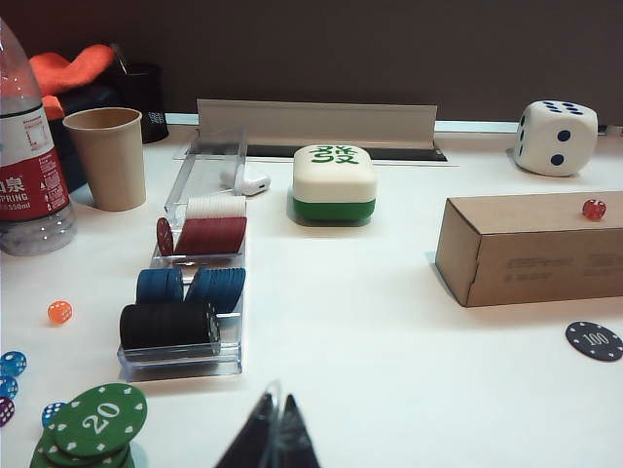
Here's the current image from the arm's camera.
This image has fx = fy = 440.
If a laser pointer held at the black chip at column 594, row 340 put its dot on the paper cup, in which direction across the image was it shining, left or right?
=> left
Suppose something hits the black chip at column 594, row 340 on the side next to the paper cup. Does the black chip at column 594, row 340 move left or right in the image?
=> right
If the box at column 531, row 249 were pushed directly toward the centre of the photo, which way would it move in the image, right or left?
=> left
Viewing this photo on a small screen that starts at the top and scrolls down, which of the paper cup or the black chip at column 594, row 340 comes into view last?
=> the black chip
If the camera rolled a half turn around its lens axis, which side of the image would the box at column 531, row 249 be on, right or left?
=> left
